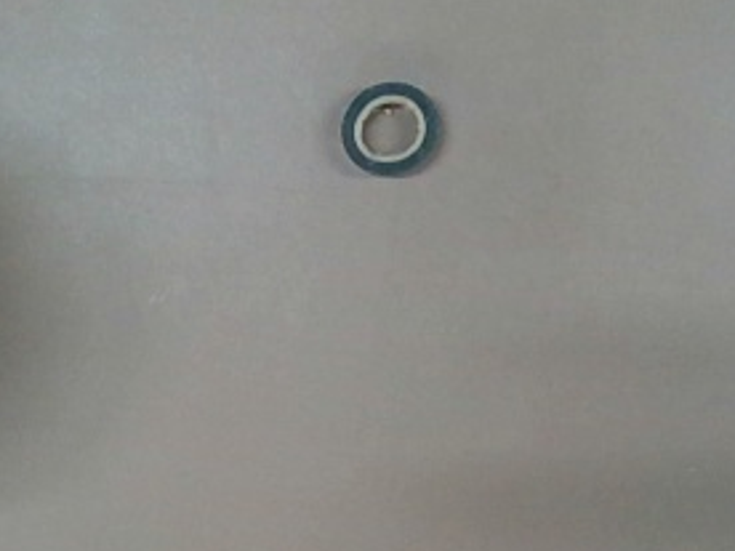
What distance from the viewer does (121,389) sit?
24.30 inches

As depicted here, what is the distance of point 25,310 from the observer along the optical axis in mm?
616

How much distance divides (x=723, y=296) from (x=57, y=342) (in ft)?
1.30

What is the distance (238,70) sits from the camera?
23.84 inches

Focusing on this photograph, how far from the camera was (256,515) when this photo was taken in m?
0.62

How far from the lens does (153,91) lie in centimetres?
60.7

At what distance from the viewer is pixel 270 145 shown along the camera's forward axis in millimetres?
608

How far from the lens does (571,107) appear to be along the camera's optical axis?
0.60 meters

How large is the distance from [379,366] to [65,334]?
0.618ft

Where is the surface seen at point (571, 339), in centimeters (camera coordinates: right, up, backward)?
(12.1, -3.9, -61.1)

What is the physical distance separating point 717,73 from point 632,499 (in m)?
0.25

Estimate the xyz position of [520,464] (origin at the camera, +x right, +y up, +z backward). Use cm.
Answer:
(9.3, -11.5, -61.6)

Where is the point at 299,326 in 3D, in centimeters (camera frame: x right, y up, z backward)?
(-4.0, -3.1, -61.3)

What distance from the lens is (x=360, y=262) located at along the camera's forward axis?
61.0 cm

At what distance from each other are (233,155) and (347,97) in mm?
74

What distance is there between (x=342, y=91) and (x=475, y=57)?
7.8cm

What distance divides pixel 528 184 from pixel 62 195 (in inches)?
10.69

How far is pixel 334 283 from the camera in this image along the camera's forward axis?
2.006 ft
